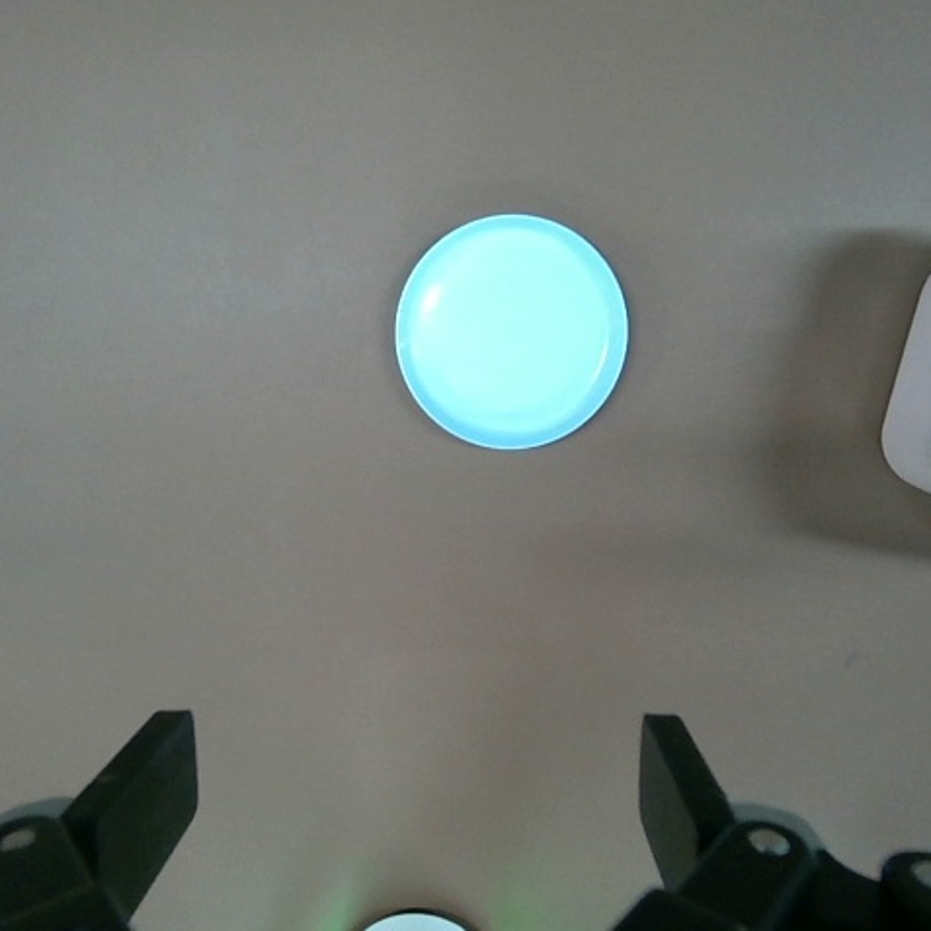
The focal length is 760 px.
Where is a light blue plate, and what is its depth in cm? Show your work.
Position in the image: (512, 315)
Edges: (512, 215), (512, 447)
Span in the image = 447 - 215 = 232 px
Physical span: about 18.4 cm
Depth = focal length * physical span / span in the image = 760 * 18.4 / 232 = 60.3 cm
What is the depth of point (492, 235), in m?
0.599
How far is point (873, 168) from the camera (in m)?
0.589
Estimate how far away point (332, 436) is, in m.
0.643
